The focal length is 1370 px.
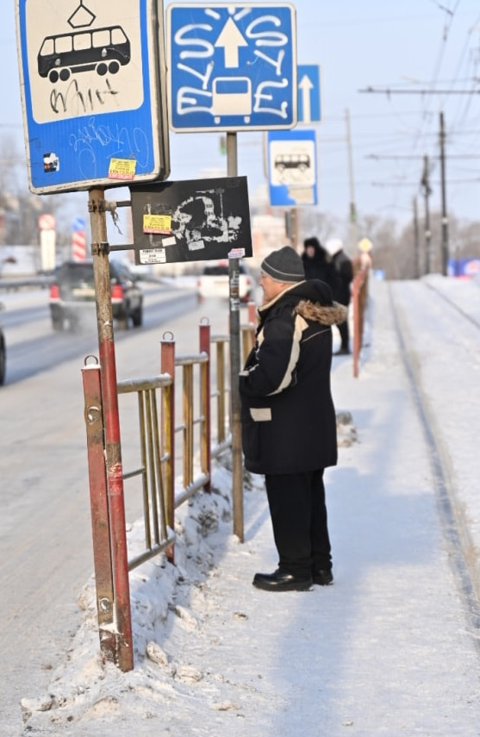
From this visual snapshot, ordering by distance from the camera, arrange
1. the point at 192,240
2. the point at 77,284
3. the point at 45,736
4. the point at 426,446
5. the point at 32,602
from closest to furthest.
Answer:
the point at 45,736, the point at 192,240, the point at 32,602, the point at 426,446, the point at 77,284

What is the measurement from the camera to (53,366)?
903 inches

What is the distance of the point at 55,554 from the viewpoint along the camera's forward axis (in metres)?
8.39

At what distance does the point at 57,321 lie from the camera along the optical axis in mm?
32810

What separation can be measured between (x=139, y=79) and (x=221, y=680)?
2425 mm

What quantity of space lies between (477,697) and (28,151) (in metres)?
2.81

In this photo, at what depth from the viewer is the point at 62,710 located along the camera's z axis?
5138 millimetres

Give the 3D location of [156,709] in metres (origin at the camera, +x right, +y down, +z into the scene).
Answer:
(-0.31, 1.27, 5.15)

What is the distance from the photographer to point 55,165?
5.44m

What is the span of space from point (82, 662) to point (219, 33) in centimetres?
415

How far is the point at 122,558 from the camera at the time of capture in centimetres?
547

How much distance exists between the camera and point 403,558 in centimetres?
799

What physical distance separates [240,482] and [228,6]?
2865 mm

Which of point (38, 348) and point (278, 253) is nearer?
point (278, 253)

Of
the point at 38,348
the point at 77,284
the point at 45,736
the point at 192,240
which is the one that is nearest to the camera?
the point at 45,736

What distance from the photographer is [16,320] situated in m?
38.9

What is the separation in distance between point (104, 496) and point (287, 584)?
1.92 meters

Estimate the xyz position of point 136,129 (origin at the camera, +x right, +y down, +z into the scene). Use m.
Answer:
(-0.40, -0.93, 5.31)

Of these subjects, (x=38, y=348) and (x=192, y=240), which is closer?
(x=192, y=240)

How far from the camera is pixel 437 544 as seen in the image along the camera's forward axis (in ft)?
27.3

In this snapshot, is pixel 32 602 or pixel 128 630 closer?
pixel 128 630

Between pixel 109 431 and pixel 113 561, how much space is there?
52cm

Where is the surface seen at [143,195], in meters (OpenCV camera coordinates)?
(-0.41, -0.73, 5.75)
